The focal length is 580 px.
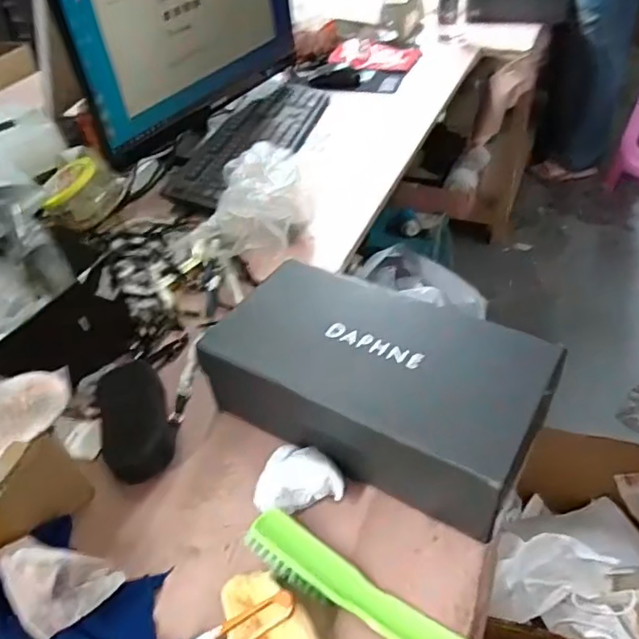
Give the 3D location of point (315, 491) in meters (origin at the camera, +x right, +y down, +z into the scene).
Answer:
(-0.003, 0.148, 0.501)

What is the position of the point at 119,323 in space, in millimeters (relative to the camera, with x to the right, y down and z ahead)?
(-231, 5, 663)

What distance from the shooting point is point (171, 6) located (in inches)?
33.57

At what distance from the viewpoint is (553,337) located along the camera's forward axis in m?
1.53

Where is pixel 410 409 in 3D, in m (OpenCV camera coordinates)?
(0.075, 0.075, 0.484)

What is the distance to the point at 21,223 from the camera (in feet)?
2.05

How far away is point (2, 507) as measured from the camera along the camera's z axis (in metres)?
0.43

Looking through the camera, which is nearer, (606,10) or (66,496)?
(66,496)

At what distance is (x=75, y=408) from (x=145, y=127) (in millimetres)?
471

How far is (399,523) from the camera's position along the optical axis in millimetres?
499

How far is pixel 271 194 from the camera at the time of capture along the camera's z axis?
28.37 inches

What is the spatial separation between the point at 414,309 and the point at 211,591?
298 mm

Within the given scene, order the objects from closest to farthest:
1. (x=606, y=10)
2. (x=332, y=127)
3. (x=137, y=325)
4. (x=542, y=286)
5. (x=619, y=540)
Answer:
1. (x=137, y=325)
2. (x=619, y=540)
3. (x=332, y=127)
4. (x=542, y=286)
5. (x=606, y=10)

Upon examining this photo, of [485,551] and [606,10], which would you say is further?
[606,10]

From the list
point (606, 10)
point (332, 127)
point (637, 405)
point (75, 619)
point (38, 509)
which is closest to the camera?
point (75, 619)

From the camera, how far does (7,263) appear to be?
67.3cm

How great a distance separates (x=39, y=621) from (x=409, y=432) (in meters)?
0.31

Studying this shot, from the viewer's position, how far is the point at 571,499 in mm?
1018

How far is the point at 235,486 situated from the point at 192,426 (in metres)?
0.09

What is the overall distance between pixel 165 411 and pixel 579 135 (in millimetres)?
1906

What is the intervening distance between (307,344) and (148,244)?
0.37 meters

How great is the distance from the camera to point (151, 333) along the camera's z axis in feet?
2.23

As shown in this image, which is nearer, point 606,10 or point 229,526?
point 229,526
